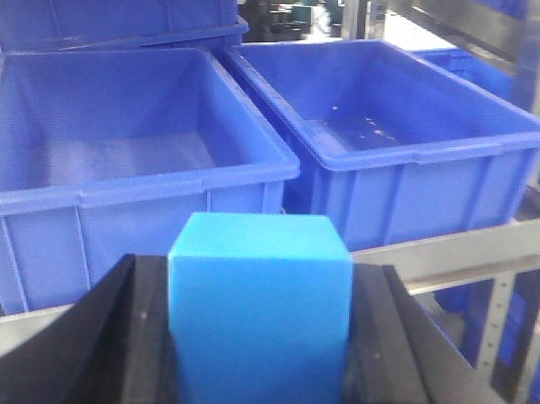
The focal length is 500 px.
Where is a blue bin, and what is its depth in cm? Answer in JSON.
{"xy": [405, 164], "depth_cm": 60.4}
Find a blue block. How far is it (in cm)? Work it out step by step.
Position in the image: (259, 283)
Edge pixels: (170, 314), (348, 318)
Apparent size = √((348 - 170)² + (318 - 314)²) = 178 px
True size ≈ 3.4 cm
Depth = focal length × true size / apparent size = 500 × 3.4 / 178 = 9.6 cm
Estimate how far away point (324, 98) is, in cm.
102.1
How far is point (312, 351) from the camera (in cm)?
9.7
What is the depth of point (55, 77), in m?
0.84
